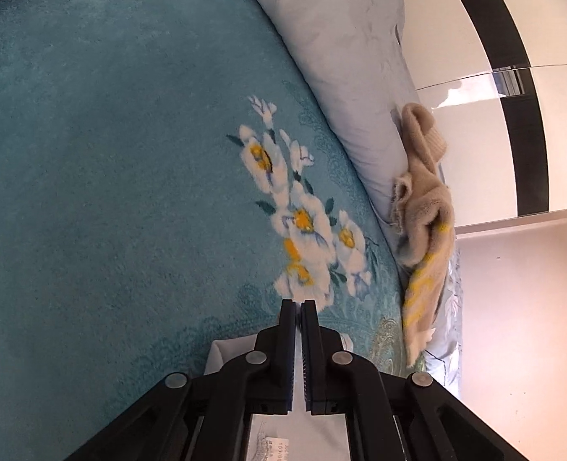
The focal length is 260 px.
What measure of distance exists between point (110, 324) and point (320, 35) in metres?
0.317

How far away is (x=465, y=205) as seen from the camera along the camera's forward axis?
148.4 centimetres

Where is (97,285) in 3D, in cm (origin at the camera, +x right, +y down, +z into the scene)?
(-8.5, 2.4, 9.3)

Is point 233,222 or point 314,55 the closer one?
point 233,222

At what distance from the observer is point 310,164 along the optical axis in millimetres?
246

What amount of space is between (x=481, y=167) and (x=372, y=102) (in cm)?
154.2

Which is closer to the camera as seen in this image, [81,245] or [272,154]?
[81,245]

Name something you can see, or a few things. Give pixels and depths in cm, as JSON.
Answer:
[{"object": "teal flowered blanket", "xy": [100, 174], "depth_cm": 10.1}, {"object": "pale white-blue garment", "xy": [301, 443], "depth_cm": 16.0}, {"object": "pale blue pillow", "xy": [345, 69], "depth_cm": 25.5}]

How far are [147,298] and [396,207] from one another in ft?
0.992

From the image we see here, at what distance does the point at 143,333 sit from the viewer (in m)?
0.106

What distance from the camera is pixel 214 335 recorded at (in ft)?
0.448

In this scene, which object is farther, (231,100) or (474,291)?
(474,291)

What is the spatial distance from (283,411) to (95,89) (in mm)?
171

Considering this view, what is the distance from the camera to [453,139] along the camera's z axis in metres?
1.282

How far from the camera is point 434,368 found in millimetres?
486

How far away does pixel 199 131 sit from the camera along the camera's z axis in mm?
152

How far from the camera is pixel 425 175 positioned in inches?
13.18

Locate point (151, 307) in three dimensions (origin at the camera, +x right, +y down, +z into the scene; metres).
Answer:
(-0.066, 0.037, 0.112)
